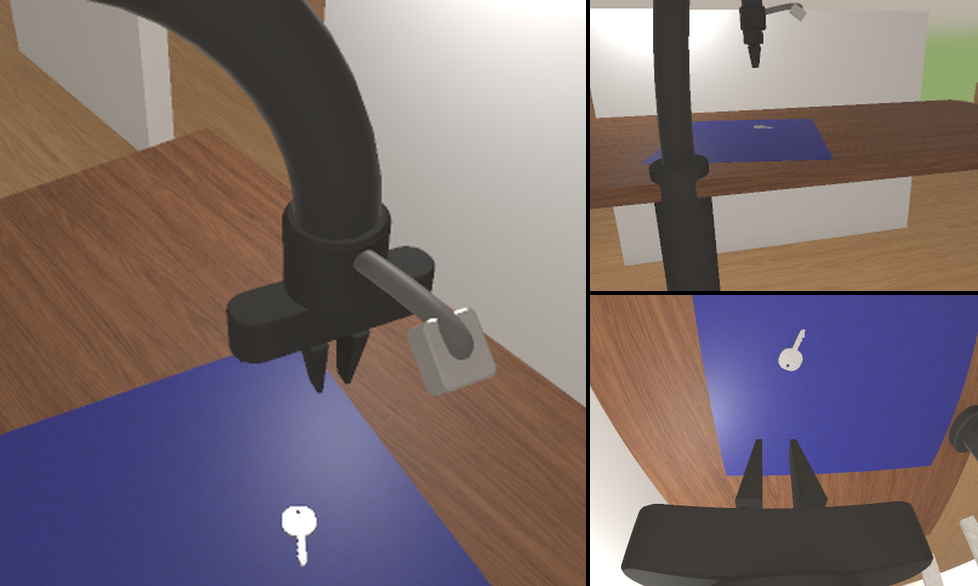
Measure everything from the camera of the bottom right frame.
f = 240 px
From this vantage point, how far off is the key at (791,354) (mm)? 264 mm
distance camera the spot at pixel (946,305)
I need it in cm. 22.3 cm
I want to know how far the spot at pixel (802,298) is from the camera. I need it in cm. 22.6 cm
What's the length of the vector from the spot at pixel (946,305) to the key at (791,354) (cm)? 21.5 cm
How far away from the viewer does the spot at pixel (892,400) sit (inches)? 12.2 in
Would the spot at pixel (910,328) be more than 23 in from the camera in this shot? No
